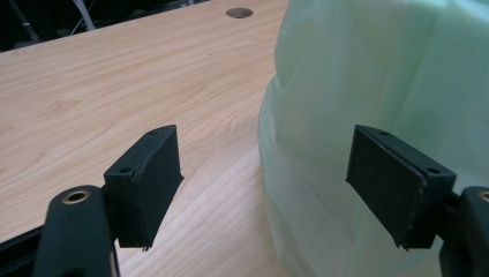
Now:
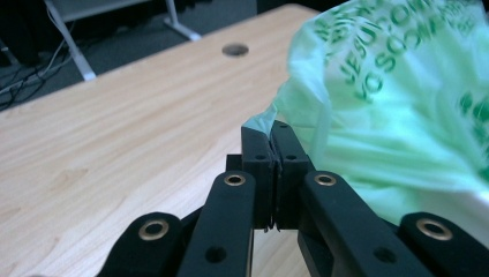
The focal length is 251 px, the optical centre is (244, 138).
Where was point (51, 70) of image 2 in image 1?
hidden
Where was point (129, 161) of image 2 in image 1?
[121, 96]
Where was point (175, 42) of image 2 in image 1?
hidden
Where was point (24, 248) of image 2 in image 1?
[12, 158]
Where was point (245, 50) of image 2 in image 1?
[249, 13]
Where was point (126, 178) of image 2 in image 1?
[115, 109]
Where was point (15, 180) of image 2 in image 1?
[11, 105]
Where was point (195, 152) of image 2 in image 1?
[186, 93]
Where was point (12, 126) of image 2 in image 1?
[14, 62]
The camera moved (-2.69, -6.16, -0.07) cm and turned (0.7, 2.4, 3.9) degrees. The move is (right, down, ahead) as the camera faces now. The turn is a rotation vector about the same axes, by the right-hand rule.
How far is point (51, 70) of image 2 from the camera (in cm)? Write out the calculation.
Same point in image 1: hidden, so can't triangulate
Depth by eye ≈ 163.9 cm
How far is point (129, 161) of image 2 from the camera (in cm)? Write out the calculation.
Same point in image 1: (121, 96)
Lens distortion: small
With the camera's turn undone = (121, 96) rotated by (-0.7, -2.4, -3.9) degrees = (105, 107)
Disparity in y = 107 - 161 = -54 px
Pixels from centre = 107 - 138 = -31 px
Depth = (focal length * move down - pixels from centre * move ahead) / disparity = (251 * (-6.16) - (-31) * (-0.07)) / (-54) = (-1546.16 - 2.17) / (-54) = -1548.33 / (-54) = 28.7 cm
